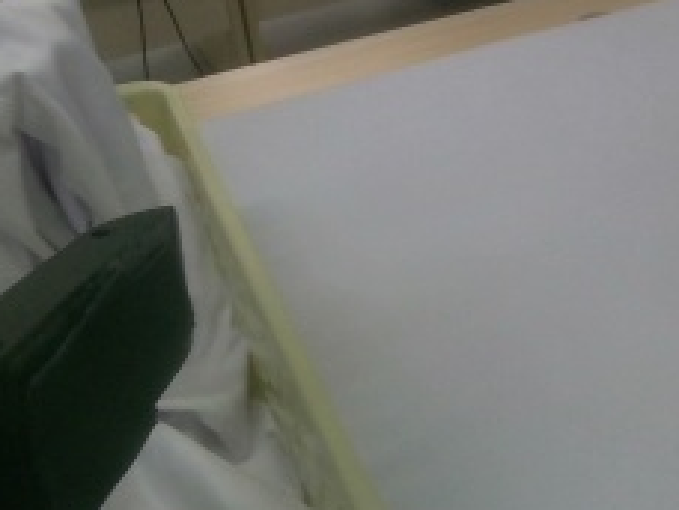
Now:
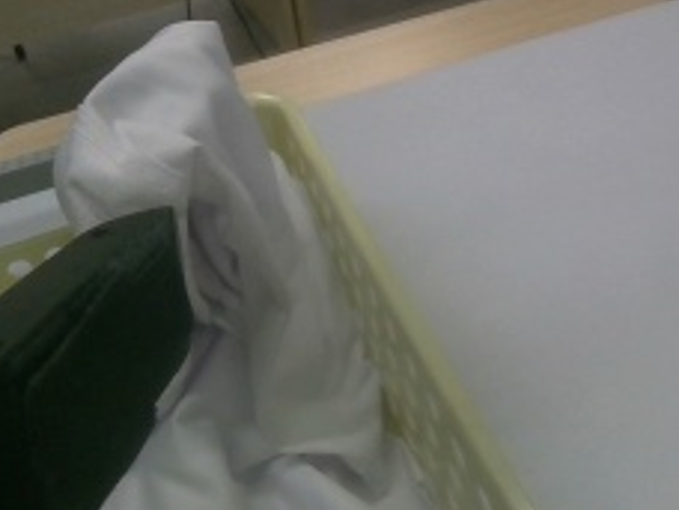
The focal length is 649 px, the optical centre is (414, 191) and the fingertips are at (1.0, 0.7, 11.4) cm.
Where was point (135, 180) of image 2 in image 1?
out of view
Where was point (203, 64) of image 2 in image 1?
[53, 21]
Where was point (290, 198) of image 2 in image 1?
[160, 169]
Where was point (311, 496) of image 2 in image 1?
[161, 452]
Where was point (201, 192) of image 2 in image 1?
[28, 123]
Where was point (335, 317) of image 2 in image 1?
[201, 283]
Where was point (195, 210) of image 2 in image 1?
[40, 153]
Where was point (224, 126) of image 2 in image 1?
[69, 77]
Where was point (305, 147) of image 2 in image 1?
[180, 127]
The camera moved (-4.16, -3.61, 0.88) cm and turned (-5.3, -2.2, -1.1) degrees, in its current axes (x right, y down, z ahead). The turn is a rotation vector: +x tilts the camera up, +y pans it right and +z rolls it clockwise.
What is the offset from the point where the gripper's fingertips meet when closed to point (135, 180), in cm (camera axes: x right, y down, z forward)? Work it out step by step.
Match in image 1: out of view, so can't triangulate
Depth by eye ≈ 15.8 cm
Right of the camera = (x − centre x) × depth / focal length = (135 − 414) × 15.8 / 649 = -6.8 cm
Down from the camera = (y − centre y) × depth / focal length = (180 − 191) × 15.8 / 649 = -0.3 cm
From the fingertips = (right, down, depth) − fingertips = (-6.8, -0.3, 15.8) − (1.0, 0.7, 11.4) = (-7.8, -1.0, 4.4) cm
Would the fingertips close on that exact spot? no
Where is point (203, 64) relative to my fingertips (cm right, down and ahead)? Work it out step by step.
Match in image 1: (53, 21)
Lens distortion: small
Corrected for the turn = (53, 21) rotated by (5.3, 2.2, 1.1) degrees = (79, -48)
Parallax in x = 79 − 203 = -124 px
Pixels from centre = 79 − 414 = -335 px
Depth = (focal length × move right − pixels from centre × move ahead) / parallax = (649 × (-4.16) − (-335) × 0.88) / (-124) = (-2699.84 − (-294.8)) / (-124) = -2405.04 / (-124) = 19.4 cm
Right of the camera = (x − centre x) × depth / focal length = (203 − 414) × 19.4 / 649 = -6.3 cm
Down from the camera = (y − centre y) × depth / focal length = (64 − 191) × 19.4 / 649 = -3.8 cm
From the fingertips = (right, down, depth) − fingertips = (-6.3, -3.8, 19.4) − (1.0, 0.7, 11.4) = (-7.3, -4.5, 8.0) cm
Would the fingertips close on that exact spot? no
